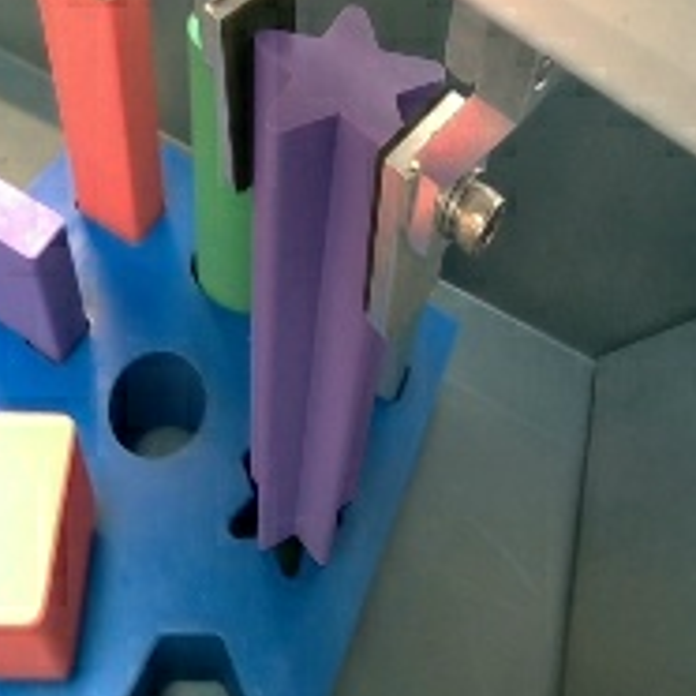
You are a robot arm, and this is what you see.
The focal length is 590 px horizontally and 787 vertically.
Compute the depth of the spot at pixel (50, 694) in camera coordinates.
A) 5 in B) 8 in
B
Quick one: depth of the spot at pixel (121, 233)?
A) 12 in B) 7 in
A
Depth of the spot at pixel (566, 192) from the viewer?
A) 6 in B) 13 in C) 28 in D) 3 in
B
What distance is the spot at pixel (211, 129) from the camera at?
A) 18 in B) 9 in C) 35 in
B
